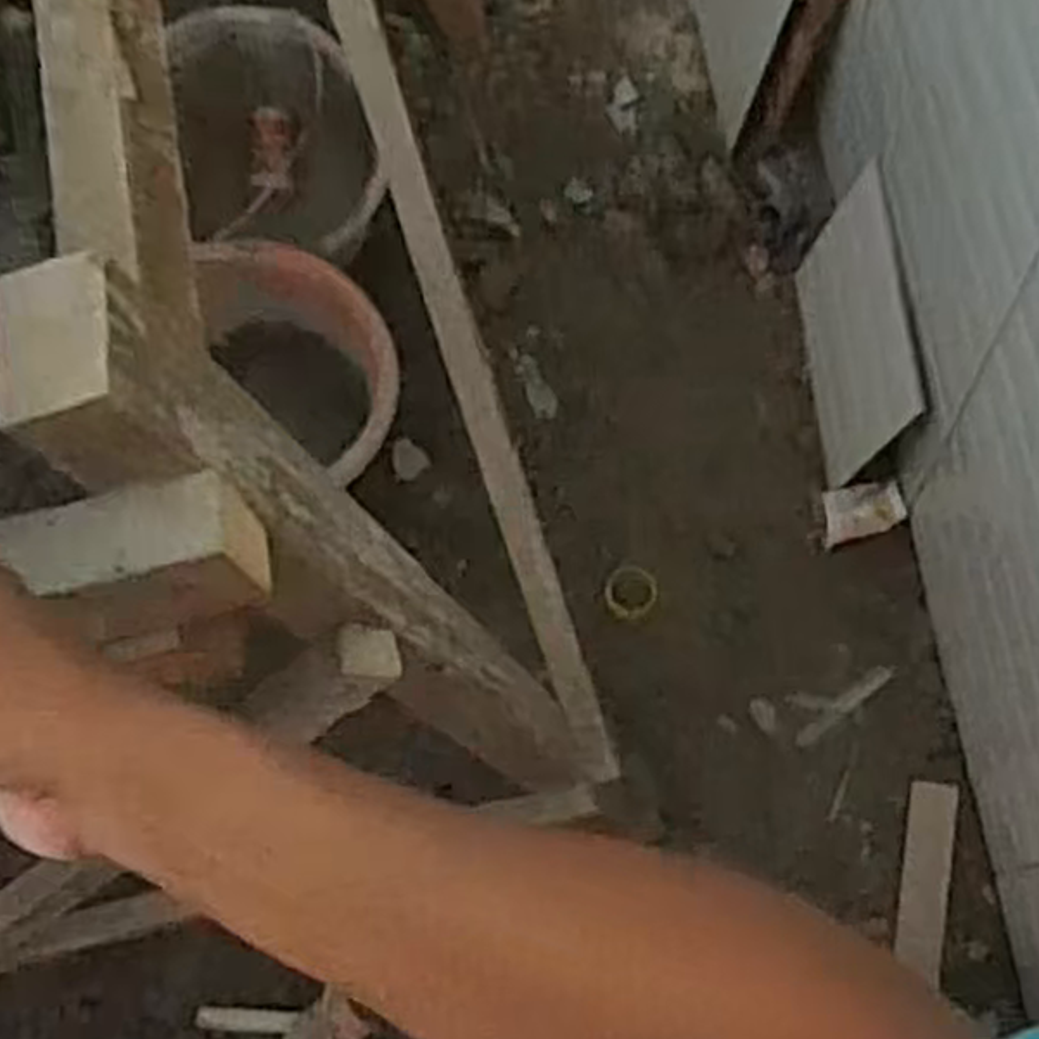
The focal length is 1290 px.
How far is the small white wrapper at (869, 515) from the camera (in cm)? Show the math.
Edges: (823, 524), (907, 507)
True size ≈ 9.3 cm
Size in the image = √((907 - 823)² + (524 - 507)²) = 86 px
Distance = focal length · true size / size in the image = 1290 · 9.3 / 86 = 139.5 cm
